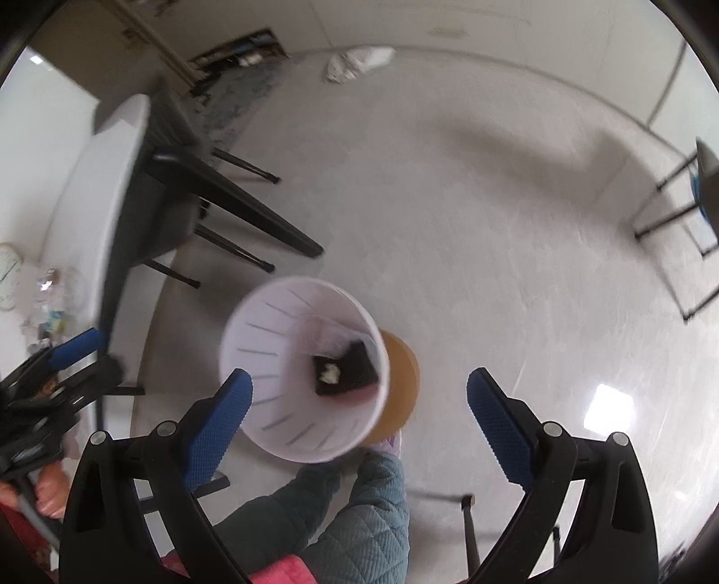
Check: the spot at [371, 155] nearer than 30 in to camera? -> no
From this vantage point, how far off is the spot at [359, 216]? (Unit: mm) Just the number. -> 956
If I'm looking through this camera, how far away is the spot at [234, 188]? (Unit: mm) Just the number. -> 541
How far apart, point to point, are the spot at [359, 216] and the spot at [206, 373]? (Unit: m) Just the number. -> 0.887
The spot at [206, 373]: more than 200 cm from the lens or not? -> no
